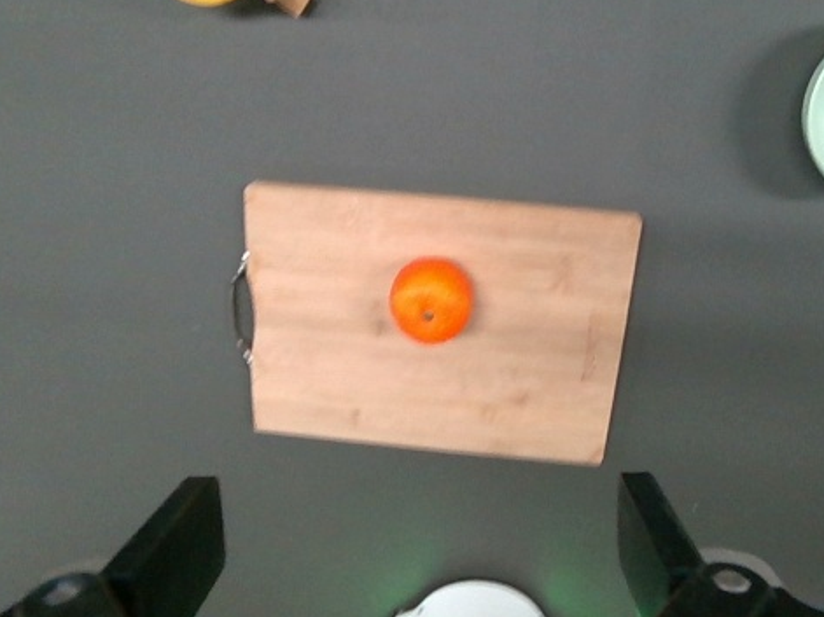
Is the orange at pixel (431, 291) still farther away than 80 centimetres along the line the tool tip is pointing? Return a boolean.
false

